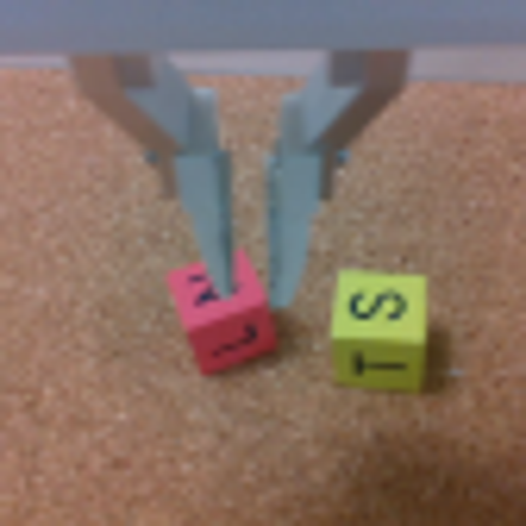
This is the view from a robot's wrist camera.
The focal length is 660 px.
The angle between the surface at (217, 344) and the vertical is 0°.
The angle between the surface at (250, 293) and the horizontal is 2°.
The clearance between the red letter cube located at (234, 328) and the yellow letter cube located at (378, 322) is 2.4 centimetres.
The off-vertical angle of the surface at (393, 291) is 86°.
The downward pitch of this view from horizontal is 48°.
